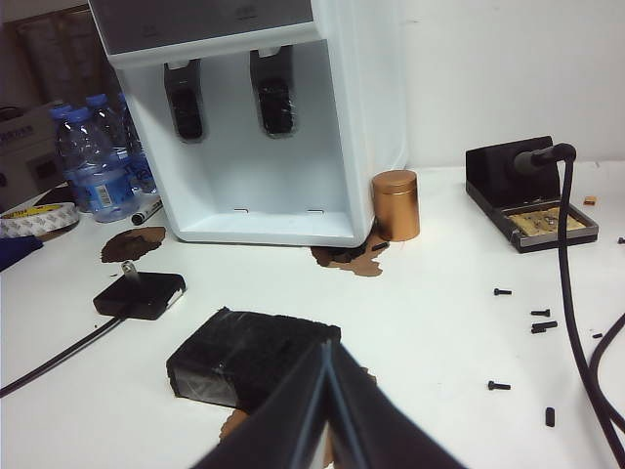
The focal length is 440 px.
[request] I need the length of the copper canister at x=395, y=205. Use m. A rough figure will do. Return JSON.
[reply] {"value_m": 0.07}
